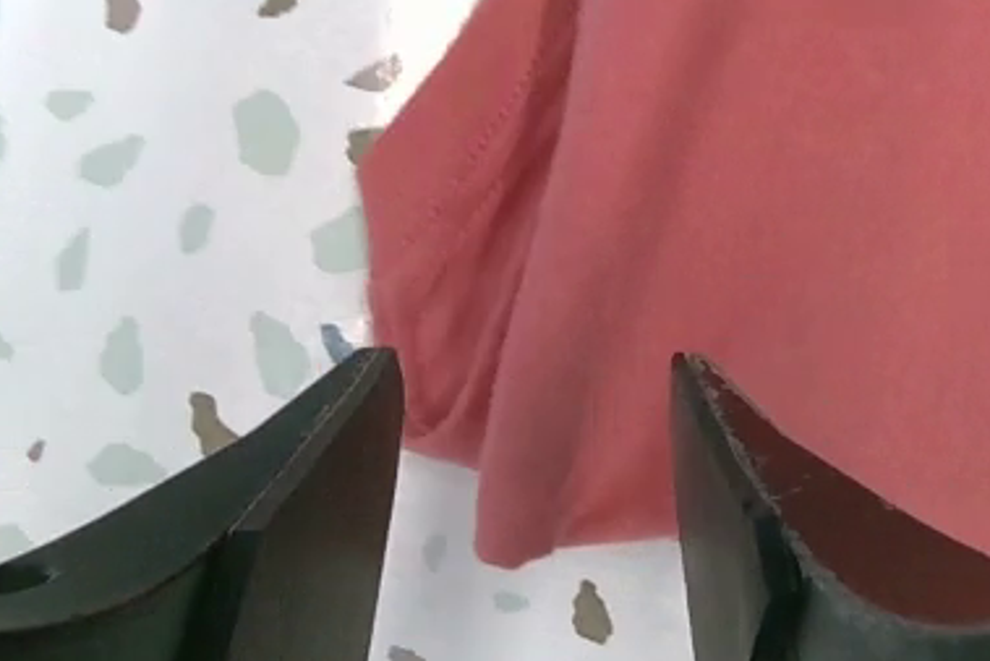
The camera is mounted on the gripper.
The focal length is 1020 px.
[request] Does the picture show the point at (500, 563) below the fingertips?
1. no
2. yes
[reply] 2. yes
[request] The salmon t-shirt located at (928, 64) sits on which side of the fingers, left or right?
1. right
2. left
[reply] 1. right
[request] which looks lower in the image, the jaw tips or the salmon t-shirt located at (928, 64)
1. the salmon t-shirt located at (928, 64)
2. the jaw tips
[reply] 2. the jaw tips
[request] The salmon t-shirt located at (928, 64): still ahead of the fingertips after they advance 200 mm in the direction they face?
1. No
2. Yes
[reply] 1. No
